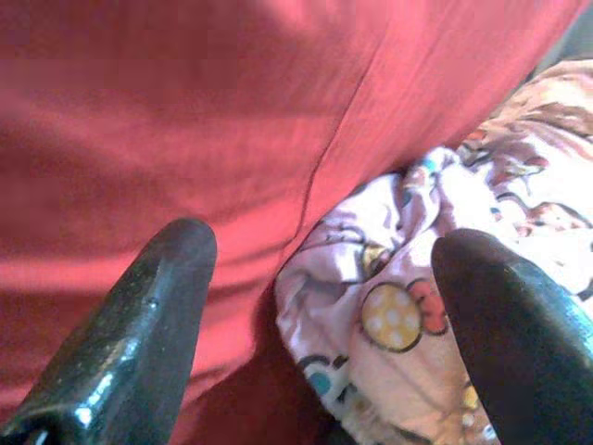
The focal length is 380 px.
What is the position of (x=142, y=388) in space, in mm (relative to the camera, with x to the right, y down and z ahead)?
(-24, 27, 59)

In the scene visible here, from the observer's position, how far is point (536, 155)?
701 mm

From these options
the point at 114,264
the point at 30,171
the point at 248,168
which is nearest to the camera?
the point at 30,171

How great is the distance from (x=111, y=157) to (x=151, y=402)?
3.86 inches

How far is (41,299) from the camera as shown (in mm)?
152

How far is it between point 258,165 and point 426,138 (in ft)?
1.27

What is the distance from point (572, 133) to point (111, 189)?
935mm

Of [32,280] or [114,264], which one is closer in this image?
[32,280]

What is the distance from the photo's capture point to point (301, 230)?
341 mm

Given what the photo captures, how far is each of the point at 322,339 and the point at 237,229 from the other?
22.1 cm

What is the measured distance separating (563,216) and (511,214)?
7.1 cm

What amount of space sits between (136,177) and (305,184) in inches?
5.58

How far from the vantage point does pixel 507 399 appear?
0.236ft

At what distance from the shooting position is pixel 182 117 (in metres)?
0.14

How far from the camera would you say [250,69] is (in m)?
0.15

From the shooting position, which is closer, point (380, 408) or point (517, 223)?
point (380, 408)

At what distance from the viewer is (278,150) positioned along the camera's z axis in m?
0.21

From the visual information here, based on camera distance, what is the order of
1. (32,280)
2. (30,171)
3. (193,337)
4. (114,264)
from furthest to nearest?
(114,264) > (32,280) > (30,171) > (193,337)

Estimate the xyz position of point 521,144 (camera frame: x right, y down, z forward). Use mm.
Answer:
(464, -161, 752)

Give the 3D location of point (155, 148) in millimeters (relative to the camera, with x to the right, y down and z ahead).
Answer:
(-55, -29, 145)

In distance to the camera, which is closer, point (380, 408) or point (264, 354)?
point (380, 408)

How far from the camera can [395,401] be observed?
35.3 cm

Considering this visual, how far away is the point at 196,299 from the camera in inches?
3.32
